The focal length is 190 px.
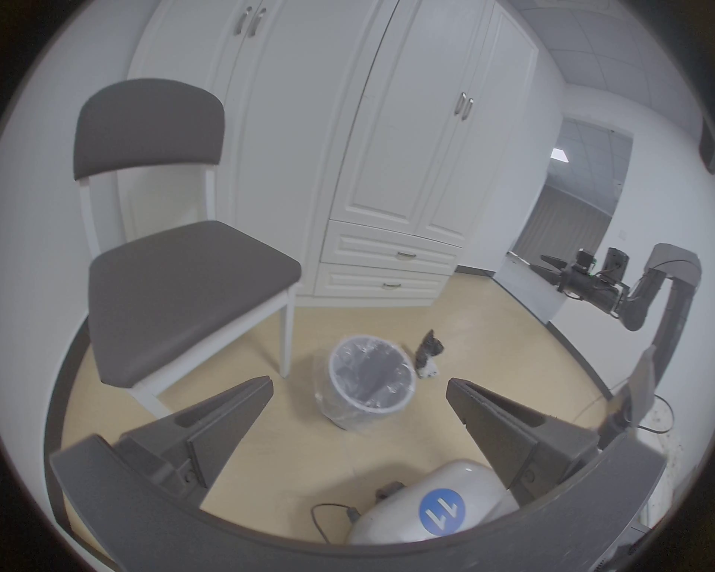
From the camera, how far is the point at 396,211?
0.755m

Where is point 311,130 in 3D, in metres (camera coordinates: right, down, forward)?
(-0.141, -0.482, 0.486)

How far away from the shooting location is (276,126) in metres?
0.447

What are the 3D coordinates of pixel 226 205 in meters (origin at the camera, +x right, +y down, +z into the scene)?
(-0.435, -0.271, 0.536)

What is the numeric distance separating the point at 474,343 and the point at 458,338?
0.130 meters

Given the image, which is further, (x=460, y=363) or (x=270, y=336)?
(x=460, y=363)

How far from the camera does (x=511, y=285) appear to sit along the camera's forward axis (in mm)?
2359

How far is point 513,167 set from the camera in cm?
134.5

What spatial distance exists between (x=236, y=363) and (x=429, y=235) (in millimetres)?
975

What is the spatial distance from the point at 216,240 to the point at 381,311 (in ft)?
2.839

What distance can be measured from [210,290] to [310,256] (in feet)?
1.722

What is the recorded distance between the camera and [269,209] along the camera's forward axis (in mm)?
599

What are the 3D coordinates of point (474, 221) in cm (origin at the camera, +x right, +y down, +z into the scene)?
(63.8, -35.4, 91.9)

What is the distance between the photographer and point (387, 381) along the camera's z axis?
51.1 centimetres

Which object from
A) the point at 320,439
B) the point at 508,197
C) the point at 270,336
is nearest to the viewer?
the point at 320,439

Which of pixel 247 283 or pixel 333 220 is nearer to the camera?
pixel 247 283

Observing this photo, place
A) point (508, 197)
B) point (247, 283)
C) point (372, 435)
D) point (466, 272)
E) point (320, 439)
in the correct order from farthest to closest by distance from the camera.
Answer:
point (466, 272)
point (508, 197)
point (372, 435)
point (320, 439)
point (247, 283)

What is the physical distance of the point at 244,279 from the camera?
0.300 metres

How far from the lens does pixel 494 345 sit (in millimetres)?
1088

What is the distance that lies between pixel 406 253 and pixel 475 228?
18.12 inches

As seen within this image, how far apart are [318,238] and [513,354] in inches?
56.27

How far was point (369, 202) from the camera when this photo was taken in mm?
700

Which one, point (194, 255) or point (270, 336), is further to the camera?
point (270, 336)
